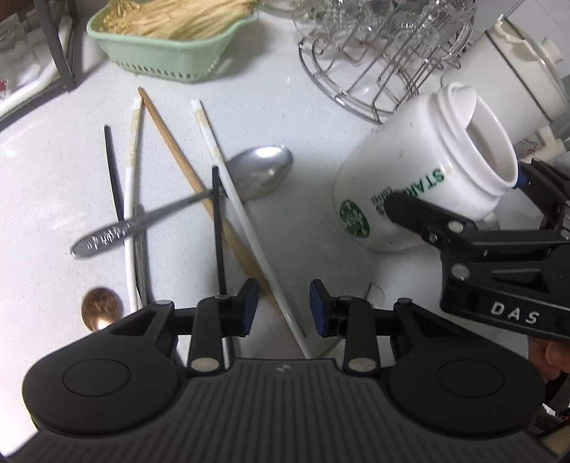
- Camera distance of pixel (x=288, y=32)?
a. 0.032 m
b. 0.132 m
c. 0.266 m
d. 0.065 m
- c
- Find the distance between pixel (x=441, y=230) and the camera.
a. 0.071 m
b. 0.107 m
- b
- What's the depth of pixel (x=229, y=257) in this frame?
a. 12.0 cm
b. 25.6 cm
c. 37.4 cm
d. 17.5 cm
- d
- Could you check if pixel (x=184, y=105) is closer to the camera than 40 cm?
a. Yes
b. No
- a
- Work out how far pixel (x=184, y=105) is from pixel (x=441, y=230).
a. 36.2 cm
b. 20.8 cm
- b
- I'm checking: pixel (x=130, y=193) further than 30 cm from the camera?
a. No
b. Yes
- a
